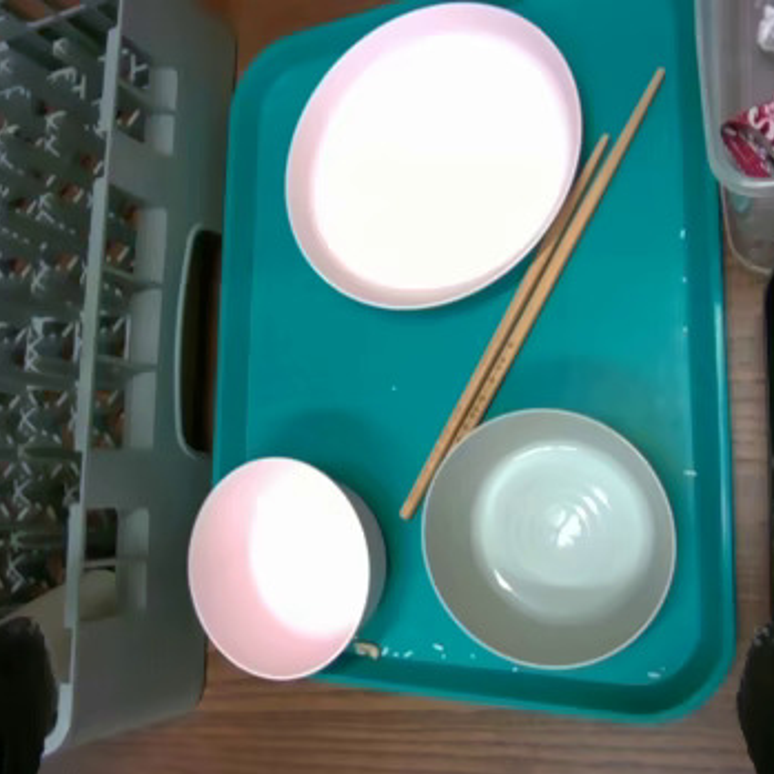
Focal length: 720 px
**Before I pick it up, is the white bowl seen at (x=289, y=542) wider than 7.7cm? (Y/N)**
Y

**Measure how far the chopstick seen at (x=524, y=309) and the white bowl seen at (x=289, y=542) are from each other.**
approximately 19.9cm

